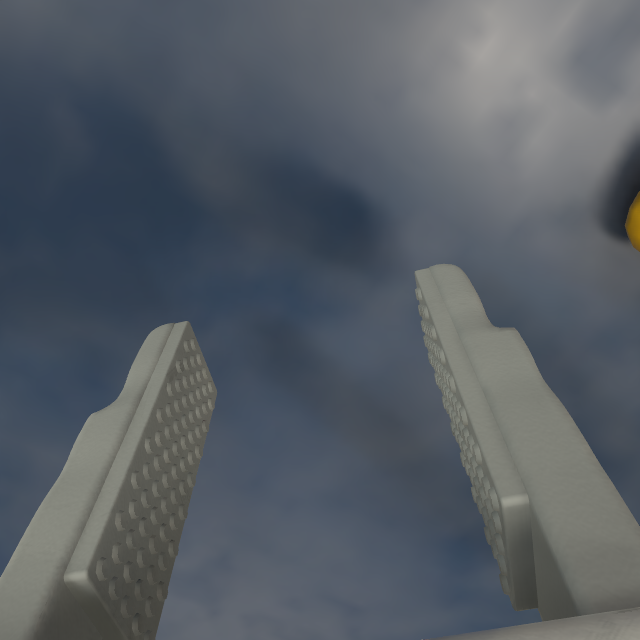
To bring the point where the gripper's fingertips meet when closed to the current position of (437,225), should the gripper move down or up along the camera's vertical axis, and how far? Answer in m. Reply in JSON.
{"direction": "up", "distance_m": 0.026}

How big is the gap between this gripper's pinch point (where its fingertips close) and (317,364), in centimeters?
4.1

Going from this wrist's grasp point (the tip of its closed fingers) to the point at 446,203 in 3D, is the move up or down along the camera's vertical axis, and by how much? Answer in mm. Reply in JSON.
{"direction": "up", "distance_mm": 32}

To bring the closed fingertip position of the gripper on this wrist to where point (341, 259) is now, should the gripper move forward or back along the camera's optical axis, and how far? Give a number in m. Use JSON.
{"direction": "forward", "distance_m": 0.021}

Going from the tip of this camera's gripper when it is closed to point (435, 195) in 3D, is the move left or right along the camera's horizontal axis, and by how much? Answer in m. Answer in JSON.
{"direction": "right", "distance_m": 0.034}

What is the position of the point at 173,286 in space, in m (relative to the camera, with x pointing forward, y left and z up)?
(0.171, 0.044, 0.010)

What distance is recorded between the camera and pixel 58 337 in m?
0.179

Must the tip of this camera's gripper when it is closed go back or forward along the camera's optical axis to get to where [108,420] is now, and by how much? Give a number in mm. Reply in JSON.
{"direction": "back", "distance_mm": 42}

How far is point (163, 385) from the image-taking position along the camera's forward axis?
11.3 cm

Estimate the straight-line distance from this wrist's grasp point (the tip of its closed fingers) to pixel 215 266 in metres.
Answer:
0.038

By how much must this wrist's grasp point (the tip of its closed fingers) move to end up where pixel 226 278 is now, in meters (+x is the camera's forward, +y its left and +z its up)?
(0.023, 0.025, 0.011)

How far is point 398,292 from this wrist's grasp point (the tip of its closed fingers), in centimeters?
3.8

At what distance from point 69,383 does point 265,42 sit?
122 millimetres

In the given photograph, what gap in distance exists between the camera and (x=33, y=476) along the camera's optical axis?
8.16 inches

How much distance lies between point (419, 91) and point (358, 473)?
0.130 meters

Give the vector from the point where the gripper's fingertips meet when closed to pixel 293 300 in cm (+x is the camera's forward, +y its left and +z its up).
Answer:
(2.7, 0.6, 0.5)

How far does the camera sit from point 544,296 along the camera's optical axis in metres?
0.173

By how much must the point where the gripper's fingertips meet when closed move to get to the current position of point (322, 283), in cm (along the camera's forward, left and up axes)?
(2.5, -0.3, 1.0)

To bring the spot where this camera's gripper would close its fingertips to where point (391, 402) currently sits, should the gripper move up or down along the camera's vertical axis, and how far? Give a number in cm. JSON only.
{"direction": "down", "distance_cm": 2.9}

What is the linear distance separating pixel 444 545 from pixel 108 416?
166mm
